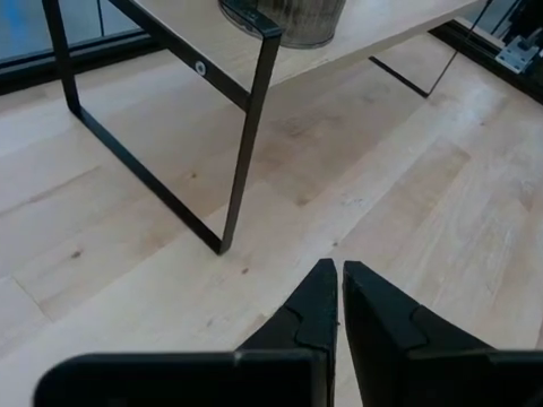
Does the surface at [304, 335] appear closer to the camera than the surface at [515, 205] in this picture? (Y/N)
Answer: Y
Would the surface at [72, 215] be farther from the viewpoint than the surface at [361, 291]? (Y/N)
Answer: Y
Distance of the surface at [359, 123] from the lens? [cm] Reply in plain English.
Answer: It's about 43.7 cm away.
